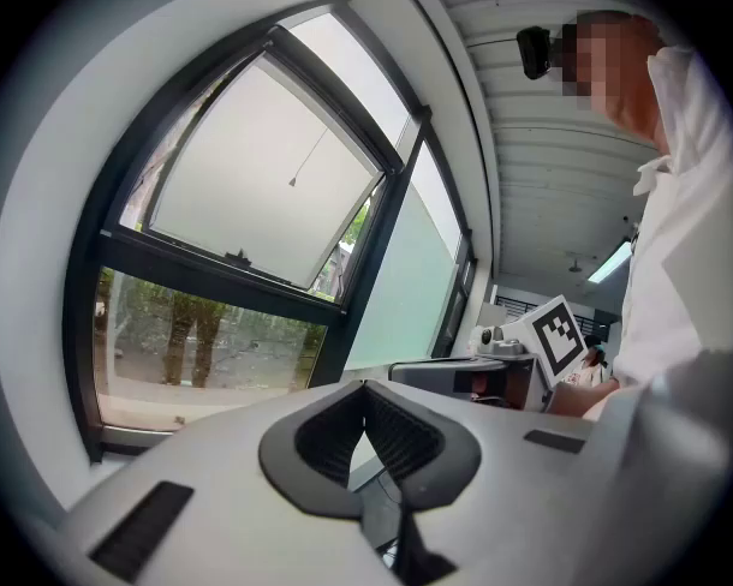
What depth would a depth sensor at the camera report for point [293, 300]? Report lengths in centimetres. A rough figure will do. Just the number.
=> 60
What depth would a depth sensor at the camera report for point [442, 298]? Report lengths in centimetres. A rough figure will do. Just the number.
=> 212
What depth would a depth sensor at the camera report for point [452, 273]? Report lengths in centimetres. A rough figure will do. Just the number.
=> 222
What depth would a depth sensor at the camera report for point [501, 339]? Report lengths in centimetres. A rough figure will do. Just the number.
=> 17
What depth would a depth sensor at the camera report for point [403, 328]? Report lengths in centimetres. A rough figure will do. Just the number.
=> 146
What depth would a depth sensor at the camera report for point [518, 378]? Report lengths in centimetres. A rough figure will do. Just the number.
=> 13
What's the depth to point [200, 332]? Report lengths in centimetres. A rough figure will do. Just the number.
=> 55
